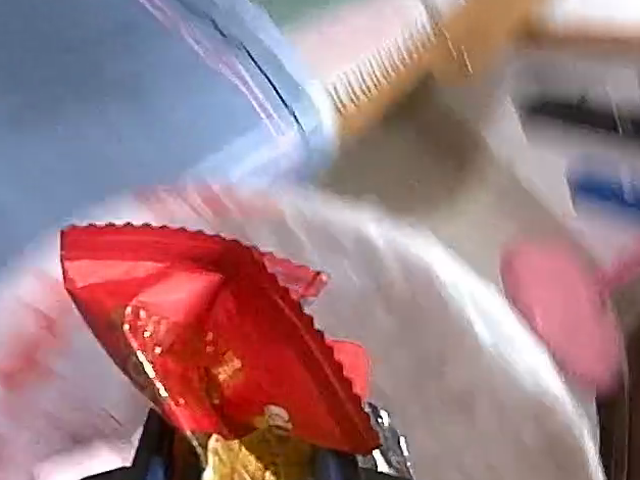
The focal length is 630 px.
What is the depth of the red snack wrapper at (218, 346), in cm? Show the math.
Real span ≈ 3.3 cm
Opposite edges: (210, 436), (228, 238)
Span in the image = √((228 - 210)² + (436 - 238)²) = 199 px
Distance = focal length · real span / span in the image = 630 · 3.3 / 199 = 10.4 cm
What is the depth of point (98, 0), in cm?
38.8
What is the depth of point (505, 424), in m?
0.287
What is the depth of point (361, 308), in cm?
30.1
